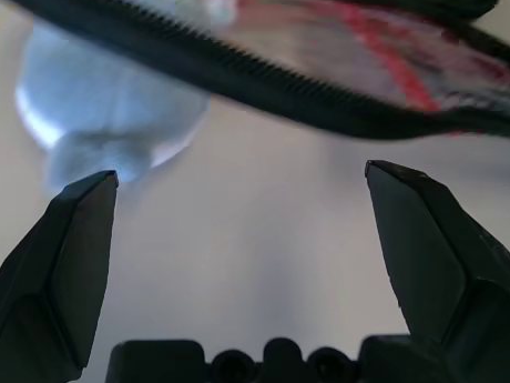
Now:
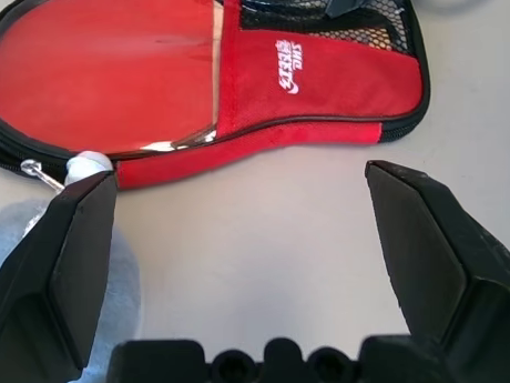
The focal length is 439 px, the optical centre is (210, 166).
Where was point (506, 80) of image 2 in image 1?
out of view
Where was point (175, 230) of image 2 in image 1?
hidden
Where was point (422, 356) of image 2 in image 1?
on the gripper
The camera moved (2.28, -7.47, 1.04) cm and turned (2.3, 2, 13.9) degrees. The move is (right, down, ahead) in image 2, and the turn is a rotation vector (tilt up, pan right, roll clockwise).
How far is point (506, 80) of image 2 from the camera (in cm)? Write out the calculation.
Same point in image 1: out of view, so can't triangulate
Depth ≈ 27.4 cm
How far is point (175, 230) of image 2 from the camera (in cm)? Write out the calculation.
Same point in image 1: hidden, so can't triangulate
Depth ≈ 22.5 cm
